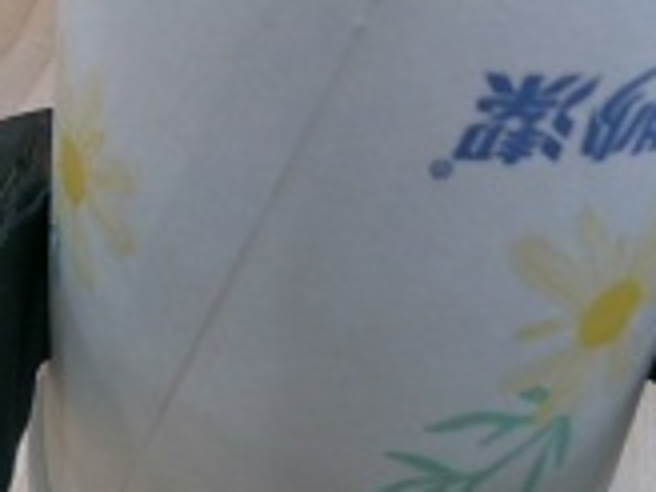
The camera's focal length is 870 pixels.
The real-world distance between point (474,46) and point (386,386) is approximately 3 cm.
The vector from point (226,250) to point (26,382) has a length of 3 cm.
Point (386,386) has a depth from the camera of 7 cm.
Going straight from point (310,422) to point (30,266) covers 3 cm.
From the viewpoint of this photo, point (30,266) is 8 cm away.
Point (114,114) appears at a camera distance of 7 cm.
